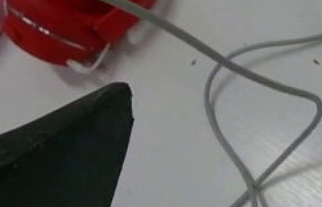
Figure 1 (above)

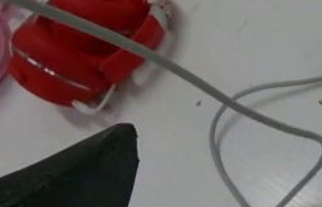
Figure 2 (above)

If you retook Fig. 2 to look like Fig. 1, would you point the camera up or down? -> Down
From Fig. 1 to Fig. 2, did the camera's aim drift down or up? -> Up
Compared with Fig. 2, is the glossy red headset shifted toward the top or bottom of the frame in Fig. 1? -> Top
